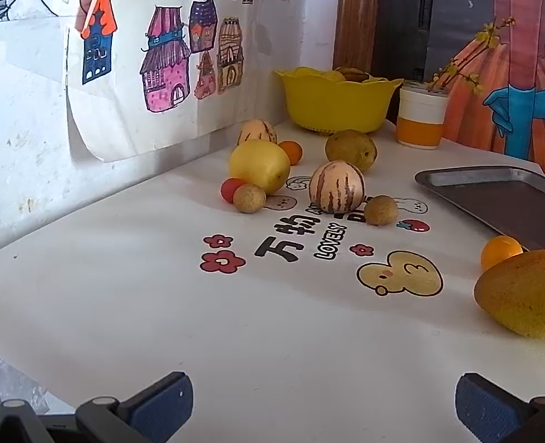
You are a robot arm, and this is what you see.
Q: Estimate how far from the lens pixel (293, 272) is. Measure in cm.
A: around 27.5 cm
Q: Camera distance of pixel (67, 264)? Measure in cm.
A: around 24.0 cm
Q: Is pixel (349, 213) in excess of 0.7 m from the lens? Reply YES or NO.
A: NO
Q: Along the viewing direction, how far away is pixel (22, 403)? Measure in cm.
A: around 8.2 cm
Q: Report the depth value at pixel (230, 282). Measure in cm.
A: around 26.1 cm
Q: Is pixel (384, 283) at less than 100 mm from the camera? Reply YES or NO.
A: NO
